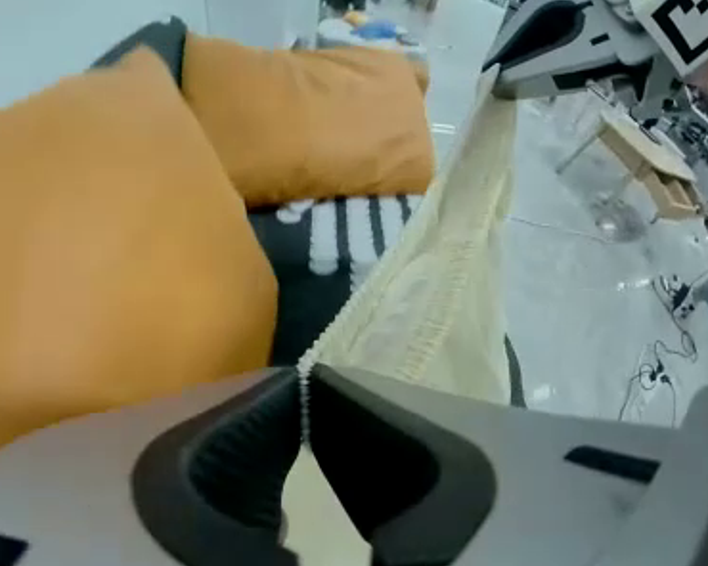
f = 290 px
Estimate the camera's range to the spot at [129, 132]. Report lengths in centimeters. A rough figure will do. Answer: Approximately 16 centimeters.
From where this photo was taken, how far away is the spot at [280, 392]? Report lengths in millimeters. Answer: Approximately 96 millimeters.
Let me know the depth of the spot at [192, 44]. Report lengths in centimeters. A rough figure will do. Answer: Approximately 40 centimeters.
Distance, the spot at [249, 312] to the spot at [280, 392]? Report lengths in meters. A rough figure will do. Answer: Approximately 0.22 meters.
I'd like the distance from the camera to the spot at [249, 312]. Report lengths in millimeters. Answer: Approximately 296 millimeters.
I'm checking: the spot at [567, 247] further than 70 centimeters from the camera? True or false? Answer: True.
